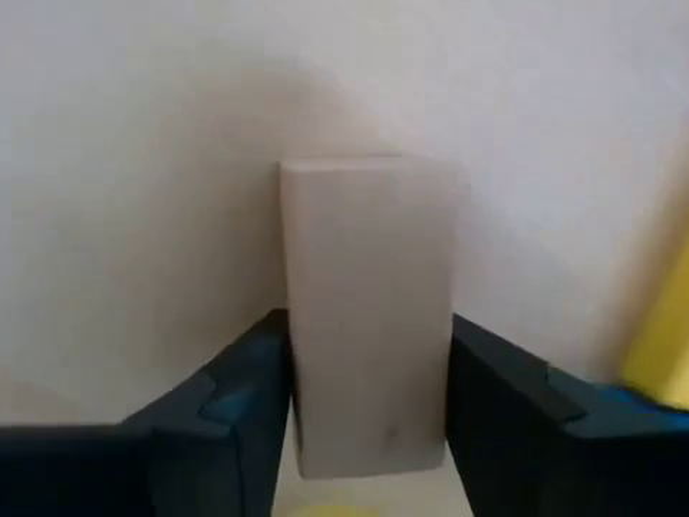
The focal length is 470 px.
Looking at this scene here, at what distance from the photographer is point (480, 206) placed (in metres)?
0.114

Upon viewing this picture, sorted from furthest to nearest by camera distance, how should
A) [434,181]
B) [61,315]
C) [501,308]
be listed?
[501,308], [61,315], [434,181]

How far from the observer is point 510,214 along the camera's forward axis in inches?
4.58

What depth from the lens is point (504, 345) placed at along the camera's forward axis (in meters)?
0.086

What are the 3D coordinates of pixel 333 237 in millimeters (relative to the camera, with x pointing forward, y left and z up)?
(80, 2, 4)

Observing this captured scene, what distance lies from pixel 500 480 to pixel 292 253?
50 mm

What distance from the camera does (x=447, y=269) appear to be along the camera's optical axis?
84mm

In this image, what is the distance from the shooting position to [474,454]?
0.275ft

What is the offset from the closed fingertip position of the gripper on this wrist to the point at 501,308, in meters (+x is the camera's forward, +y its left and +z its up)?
(0.012, -0.038, 0.005)

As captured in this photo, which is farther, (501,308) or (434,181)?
(501,308)

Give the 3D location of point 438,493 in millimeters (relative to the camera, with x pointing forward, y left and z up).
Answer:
(133, -26, -66)

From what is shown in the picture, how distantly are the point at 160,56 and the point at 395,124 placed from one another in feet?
0.172

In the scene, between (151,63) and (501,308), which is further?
(501,308)

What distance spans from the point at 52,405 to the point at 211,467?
0.258 ft

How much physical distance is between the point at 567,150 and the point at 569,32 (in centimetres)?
2.6

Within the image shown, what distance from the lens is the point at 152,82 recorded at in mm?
94

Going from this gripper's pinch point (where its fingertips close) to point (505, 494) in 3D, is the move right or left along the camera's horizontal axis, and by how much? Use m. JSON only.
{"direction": "right", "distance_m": 0.023}

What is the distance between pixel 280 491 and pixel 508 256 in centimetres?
8.6

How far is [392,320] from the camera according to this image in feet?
0.278

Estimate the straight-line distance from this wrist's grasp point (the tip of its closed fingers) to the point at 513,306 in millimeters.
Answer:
44

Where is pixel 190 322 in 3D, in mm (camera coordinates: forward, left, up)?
(108, 37, -15)

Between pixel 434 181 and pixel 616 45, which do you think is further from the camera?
pixel 616 45

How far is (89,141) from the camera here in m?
0.094

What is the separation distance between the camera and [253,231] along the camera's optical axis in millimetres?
105

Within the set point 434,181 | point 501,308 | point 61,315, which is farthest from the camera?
point 501,308

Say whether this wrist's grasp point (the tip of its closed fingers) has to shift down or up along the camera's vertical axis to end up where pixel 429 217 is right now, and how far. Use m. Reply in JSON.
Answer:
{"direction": "up", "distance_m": 0.025}

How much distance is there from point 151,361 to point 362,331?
0.056 m
